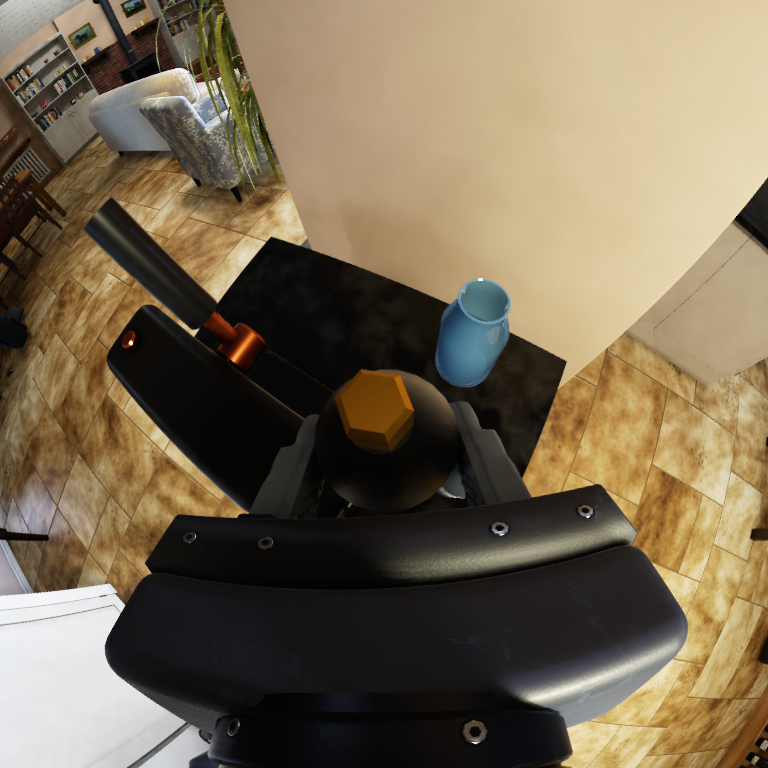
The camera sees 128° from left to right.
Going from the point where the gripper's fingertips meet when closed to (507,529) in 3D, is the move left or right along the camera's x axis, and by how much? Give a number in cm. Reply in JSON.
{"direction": "right", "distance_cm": 2.4}

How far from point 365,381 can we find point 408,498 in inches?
2.09

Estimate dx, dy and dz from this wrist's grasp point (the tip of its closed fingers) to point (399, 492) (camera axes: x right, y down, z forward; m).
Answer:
(0.003, 0.016, -0.050)

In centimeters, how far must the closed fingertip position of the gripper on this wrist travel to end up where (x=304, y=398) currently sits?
35.9

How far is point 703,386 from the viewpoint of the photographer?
1.298 m

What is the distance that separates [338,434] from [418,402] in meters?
0.027

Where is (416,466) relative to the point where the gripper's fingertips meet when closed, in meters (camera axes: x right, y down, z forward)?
(0.008, 0.006, -0.055)

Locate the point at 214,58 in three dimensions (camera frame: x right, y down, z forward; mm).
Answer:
(-3045, -5848, 3660)

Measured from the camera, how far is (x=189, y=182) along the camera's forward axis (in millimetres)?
2092

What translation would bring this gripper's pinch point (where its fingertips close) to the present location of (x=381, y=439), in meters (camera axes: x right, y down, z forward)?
(-0.003, -0.007, -0.082)

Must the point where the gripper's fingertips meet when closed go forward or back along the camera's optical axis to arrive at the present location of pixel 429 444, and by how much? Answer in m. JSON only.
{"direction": "back", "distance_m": 0.054}

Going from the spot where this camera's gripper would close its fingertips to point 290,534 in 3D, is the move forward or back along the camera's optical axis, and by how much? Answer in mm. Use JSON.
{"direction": "back", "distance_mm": 93}

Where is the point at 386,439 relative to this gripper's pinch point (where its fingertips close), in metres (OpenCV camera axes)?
(-0.001, -0.007, -0.082)

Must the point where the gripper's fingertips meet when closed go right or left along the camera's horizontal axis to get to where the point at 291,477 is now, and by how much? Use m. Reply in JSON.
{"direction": "left", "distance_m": 0.034}

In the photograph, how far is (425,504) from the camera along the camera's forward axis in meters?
0.464

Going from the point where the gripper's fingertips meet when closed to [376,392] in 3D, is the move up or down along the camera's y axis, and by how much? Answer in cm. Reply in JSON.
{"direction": "up", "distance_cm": 1.8}

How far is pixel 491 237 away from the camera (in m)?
0.601

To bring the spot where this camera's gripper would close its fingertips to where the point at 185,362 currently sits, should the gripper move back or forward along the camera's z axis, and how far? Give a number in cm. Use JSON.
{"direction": "forward", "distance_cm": 5.1}

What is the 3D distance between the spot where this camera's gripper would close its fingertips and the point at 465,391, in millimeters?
371

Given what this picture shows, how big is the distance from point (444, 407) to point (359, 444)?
44 millimetres
